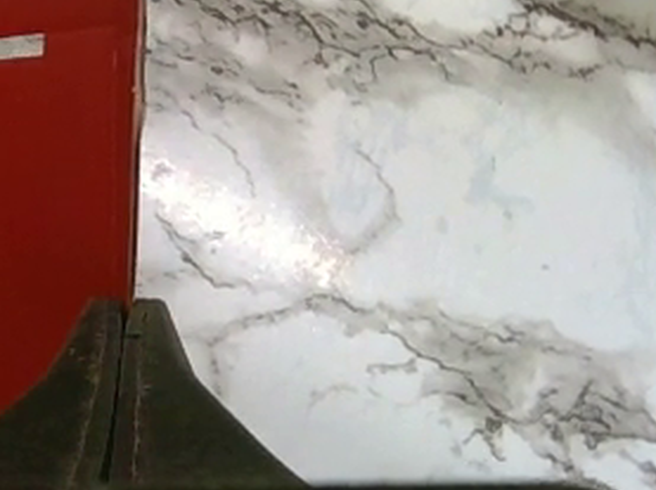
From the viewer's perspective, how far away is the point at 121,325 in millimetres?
131

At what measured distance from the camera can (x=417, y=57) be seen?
0.266 metres

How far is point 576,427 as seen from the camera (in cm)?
30.1

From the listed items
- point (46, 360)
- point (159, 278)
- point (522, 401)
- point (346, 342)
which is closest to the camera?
point (46, 360)

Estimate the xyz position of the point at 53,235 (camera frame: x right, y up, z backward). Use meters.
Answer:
(-0.050, 0.002, -0.165)

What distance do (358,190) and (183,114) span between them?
0.055 m

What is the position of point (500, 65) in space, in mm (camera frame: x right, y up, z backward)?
(49, 52, -279)

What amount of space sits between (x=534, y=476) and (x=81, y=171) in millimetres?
188

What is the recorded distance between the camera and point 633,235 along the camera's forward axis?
306mm

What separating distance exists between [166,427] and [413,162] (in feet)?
0.604

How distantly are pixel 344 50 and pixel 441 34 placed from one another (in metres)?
0.031

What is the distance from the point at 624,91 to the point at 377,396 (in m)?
0.122

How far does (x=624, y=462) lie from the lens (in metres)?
0.310

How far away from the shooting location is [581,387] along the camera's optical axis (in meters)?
0.301

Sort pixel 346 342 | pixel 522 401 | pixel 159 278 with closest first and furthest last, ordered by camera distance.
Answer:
pixel 159 278
pixel 346 342
pixel 522 401

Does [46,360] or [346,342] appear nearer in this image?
[46,360]

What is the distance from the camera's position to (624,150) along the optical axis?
0.991 feet

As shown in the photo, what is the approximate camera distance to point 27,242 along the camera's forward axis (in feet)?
0.552

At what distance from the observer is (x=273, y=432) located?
9.99 inches

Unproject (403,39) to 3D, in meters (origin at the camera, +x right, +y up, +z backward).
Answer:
(0.020, 0.057, -0.264)

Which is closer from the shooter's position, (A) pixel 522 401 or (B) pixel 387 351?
(B) pixel 387 351

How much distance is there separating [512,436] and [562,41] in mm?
118
